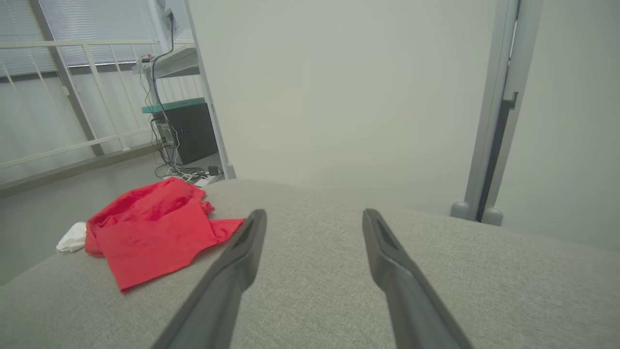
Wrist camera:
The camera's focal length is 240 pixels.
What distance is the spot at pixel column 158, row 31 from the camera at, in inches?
Estimated at 48.7 in.

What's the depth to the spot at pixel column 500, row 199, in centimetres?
Close to 55.3 cm.

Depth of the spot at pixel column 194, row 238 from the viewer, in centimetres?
Around 31.4 cm.

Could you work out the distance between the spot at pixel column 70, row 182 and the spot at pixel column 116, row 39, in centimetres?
122.1 cm or so.

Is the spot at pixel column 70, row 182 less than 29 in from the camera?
No.

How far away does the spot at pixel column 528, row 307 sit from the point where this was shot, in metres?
Depth: 0.191 m.

